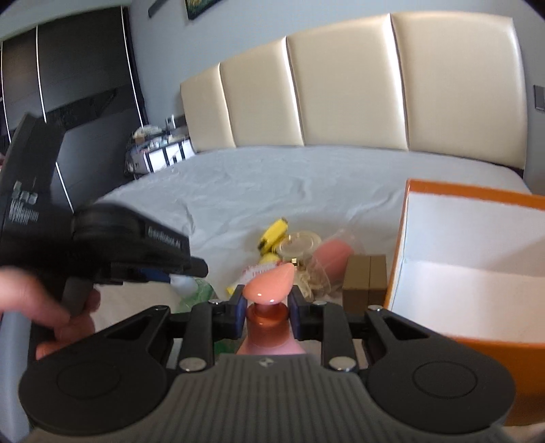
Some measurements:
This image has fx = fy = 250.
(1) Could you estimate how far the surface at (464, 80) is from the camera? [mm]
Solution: About 504mm
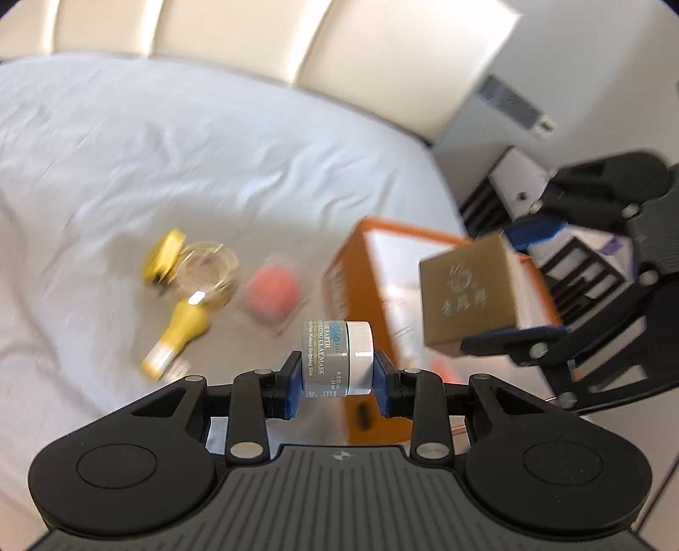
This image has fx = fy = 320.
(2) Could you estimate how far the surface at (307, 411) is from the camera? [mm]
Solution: About 285mm
